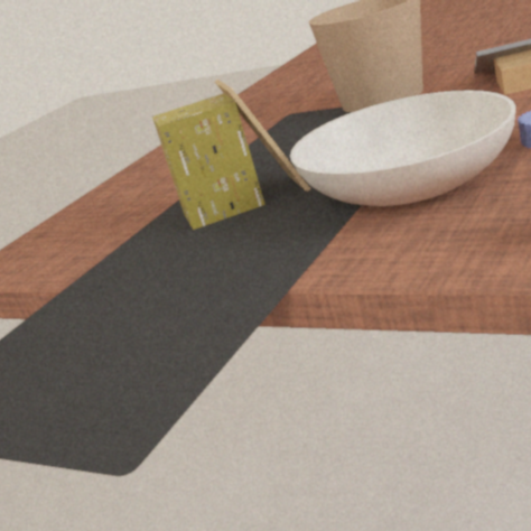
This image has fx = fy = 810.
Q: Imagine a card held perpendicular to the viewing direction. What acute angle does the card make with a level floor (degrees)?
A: 66
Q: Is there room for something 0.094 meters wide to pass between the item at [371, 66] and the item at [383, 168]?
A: yes
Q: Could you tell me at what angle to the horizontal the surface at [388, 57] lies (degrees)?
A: 81
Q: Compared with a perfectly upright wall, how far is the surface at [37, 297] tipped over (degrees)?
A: 2
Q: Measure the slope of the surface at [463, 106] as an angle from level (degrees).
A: 66
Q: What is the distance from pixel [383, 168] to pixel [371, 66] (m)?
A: 0.313
